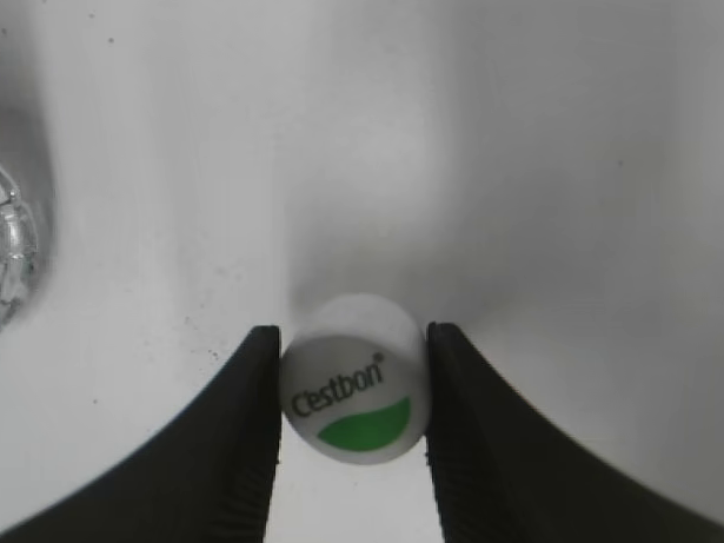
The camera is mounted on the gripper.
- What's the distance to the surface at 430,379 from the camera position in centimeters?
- 10.8 cm, roughly.
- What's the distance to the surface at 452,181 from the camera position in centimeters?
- 12.5 cm, roughly.
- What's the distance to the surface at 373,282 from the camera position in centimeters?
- 13.5 cm, roughly.
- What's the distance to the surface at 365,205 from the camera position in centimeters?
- 13.0 cm, roughly.
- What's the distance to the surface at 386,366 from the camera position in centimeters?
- 10.3 cm, roughly.
